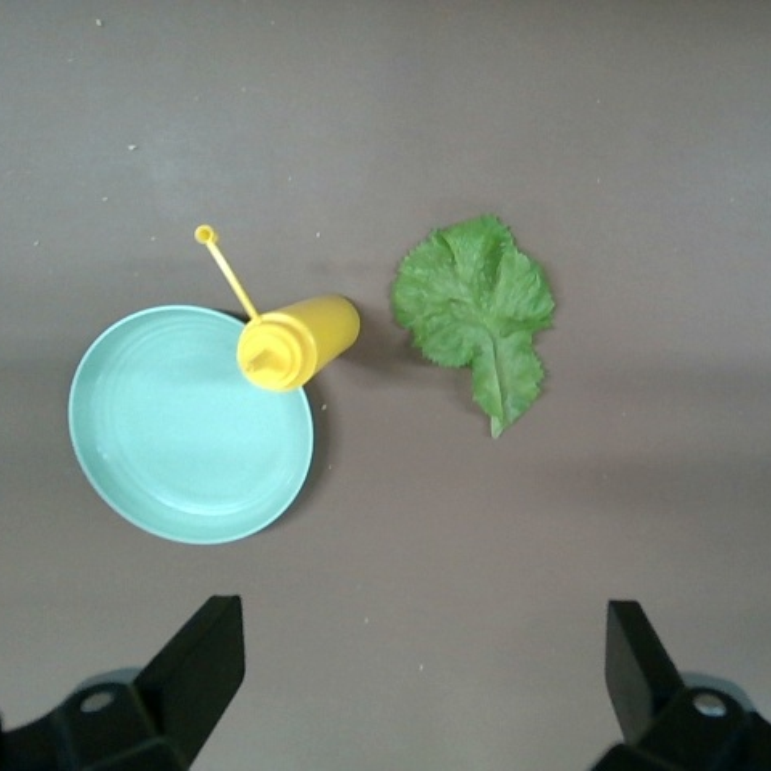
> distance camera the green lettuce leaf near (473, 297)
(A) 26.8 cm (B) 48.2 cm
B
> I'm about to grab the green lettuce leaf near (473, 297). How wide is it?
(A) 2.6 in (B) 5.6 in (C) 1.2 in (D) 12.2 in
B
